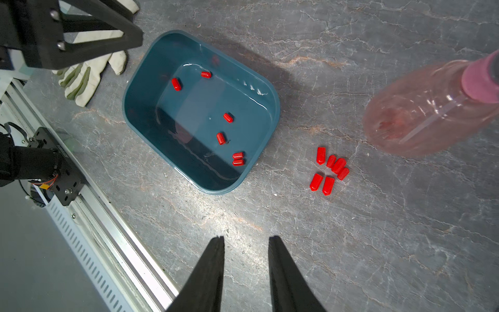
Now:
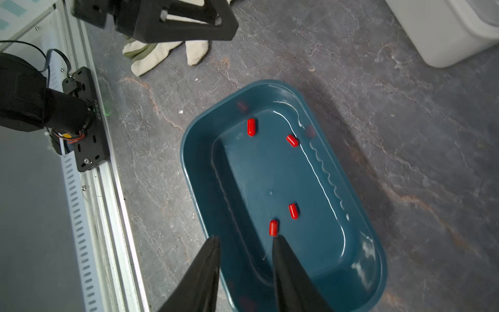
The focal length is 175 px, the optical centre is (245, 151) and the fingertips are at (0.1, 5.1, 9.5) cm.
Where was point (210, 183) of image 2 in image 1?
[166, 140]
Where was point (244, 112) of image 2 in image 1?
[166, 78]
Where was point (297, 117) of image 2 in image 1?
[202, 57]
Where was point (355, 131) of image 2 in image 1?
[243, 43]
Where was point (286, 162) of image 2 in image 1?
[210, 91]
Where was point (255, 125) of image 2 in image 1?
[178, 82]
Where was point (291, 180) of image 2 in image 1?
[218, 100]
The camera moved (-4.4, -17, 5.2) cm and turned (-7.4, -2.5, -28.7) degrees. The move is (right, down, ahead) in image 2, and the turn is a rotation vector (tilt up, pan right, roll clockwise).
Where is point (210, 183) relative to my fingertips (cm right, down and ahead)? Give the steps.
Same point in image 1: (166, 140)
Lens distortion: small
Without the rotation = (166, 140) rotated by (7.4, 2.5, 28.7) degrees = (193, 83)
Disparity in y = 83 - 183 = -100 px
Pixels from centre = 83 - 151 = -68 px
Depth = (focal length * move down - pixels from centre * move ahead) / disparity = (175 * (-17) - (-68) * 5.2) / (-100) = (-2975 - (-353.6)) / (-100) = -2621.4 / (-100) = 26.2 cm
Right of the camera ≈ -5.3 cm
Down from the camera ≈ 4.6 cm
From the fingertips = (right, down, depth) - fingertips = (-5.3, 4.6, 26.2) - (0.1, 5.1, 9.5) = (-5.4, -0.5, 16.7) cm
Is that point where the fingertips would close? no
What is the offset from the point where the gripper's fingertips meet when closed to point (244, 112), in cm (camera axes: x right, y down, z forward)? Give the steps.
Same point in image 1: (166, 78)
Lens distortion: small
Without the rotation = (166, 78) rotated by (7.4, 2.5, 28.7) degrees = (222, 22)
Disparity in y = 22 - 112 = -90 px
Pixels from centre = 22 - 151 = -129 px
Depth = (focal length * move down - pixels from centre * move ahead) / disparity = (175 * (-17) - (-129) * 5.2) / (-90) = (-2975 - (-670.8)) / (-90) = -2304.2 / (-90) = 25.6 cm
Right of the camera ≈ -0.2 cm
Down from the camera ≈ -5.3 cm
From the fingertips = (right, down, depth) - fingertips = (-0.2, -5.3, 25.6) - (0.1, 5.1, 9.5) = (-0.3, -10.4, 16.1) cm
Is that point where the fingertips would close? no
